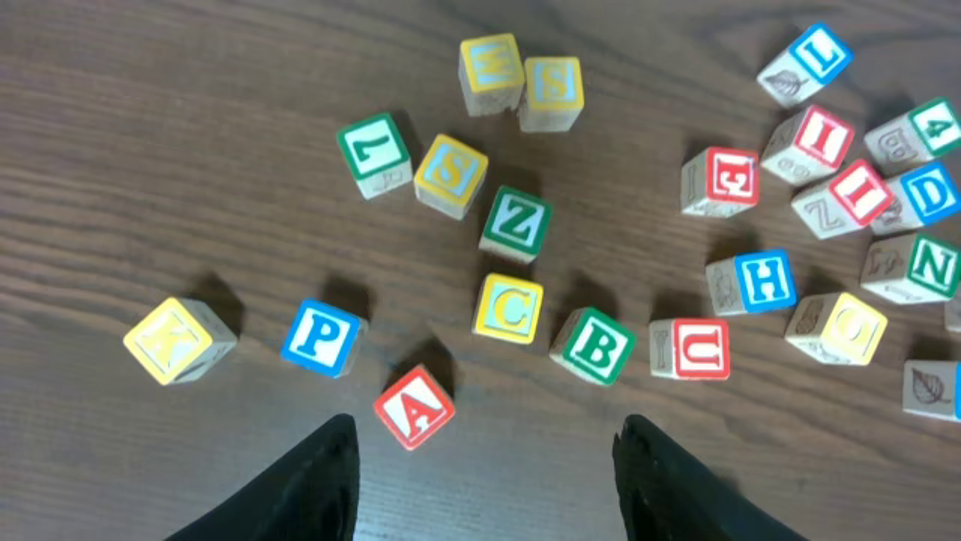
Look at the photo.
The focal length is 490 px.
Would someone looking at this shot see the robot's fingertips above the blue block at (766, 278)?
no

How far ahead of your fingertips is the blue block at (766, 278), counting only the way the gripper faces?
159 mm

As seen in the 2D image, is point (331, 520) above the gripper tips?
no

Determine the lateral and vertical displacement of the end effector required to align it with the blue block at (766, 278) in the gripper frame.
150 mm right, 44 mm down

